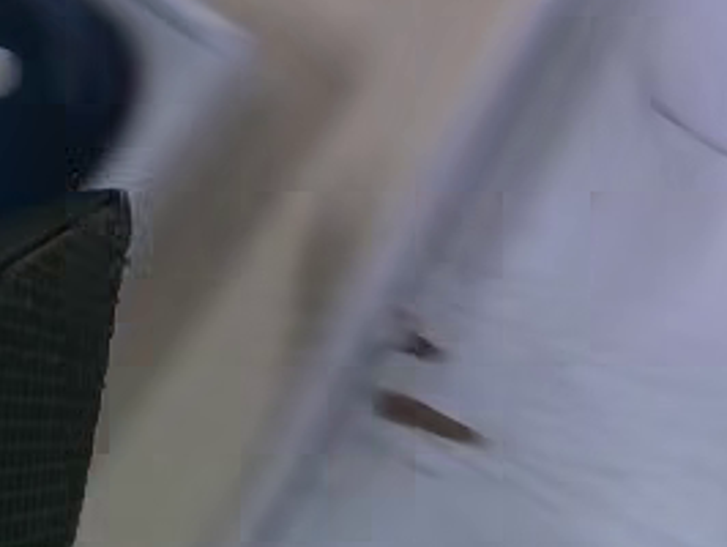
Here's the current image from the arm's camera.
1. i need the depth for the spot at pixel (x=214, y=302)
Roughly 12.9 cm
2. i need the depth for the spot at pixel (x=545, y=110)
Roughly 13.2 cm
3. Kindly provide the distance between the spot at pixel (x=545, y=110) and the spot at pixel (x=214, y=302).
Roughly 4.6 cm
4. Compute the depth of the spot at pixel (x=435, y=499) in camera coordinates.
Roughly 12.6 cm
